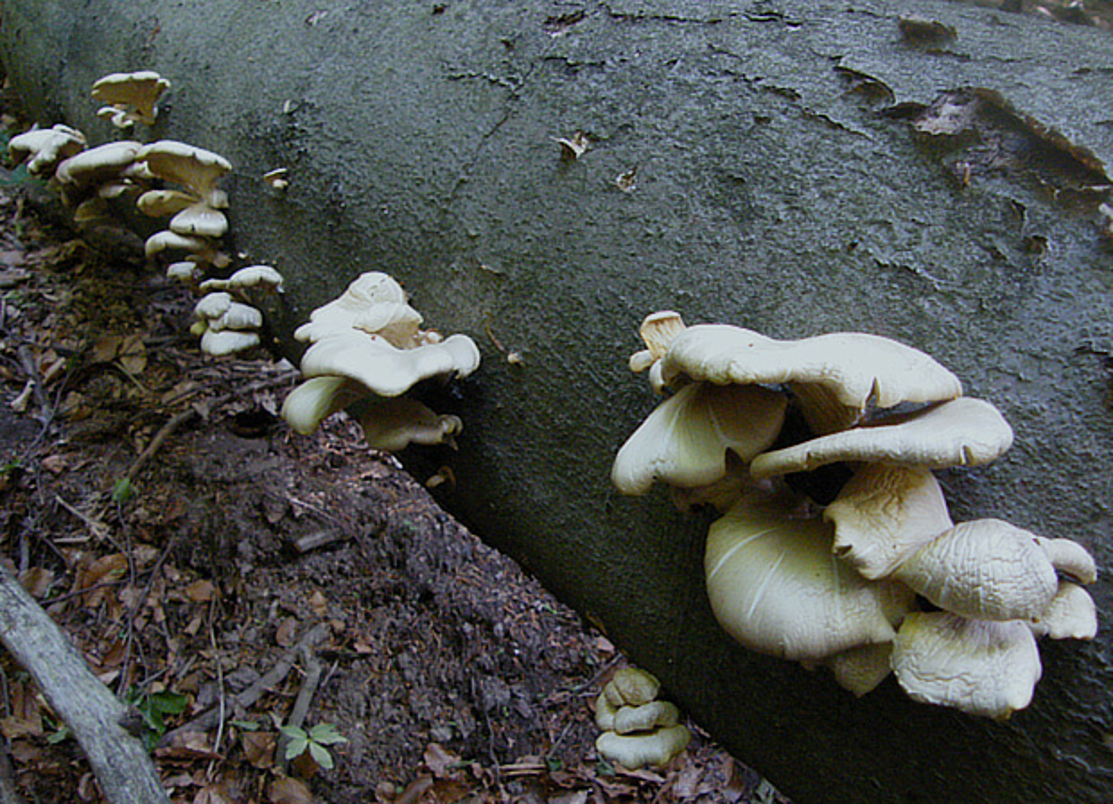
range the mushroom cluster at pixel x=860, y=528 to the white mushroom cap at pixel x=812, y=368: 0.067 meters
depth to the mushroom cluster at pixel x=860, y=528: 0.318 meters
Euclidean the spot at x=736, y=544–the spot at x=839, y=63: 0.262 meters
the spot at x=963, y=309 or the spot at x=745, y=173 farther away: the spot at x=745, y=173
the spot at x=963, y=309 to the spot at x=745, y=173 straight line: 0.129 meters
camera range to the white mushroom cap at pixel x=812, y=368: 0.314 meters
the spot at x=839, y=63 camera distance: 0.422 meters
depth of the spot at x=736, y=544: 0.352 meters
